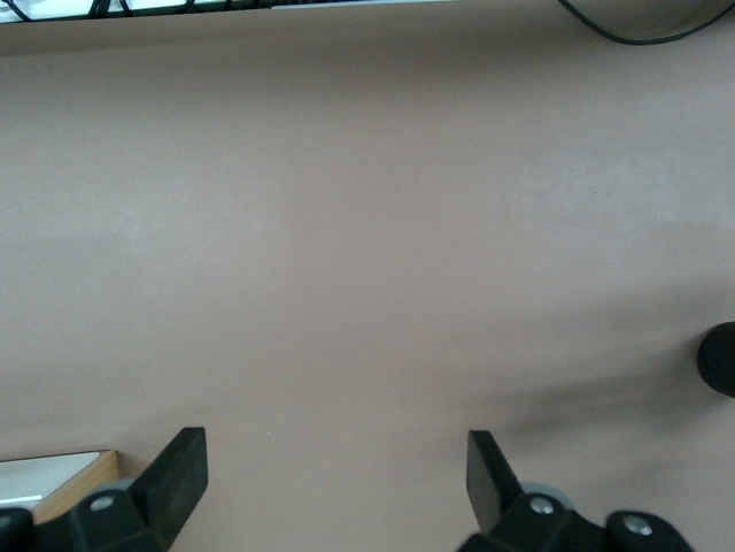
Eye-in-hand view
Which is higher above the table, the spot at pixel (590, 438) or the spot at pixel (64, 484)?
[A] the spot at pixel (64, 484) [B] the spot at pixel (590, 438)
A
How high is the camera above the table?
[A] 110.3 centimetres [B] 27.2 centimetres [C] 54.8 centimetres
C
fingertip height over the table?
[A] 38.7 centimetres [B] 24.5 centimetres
A
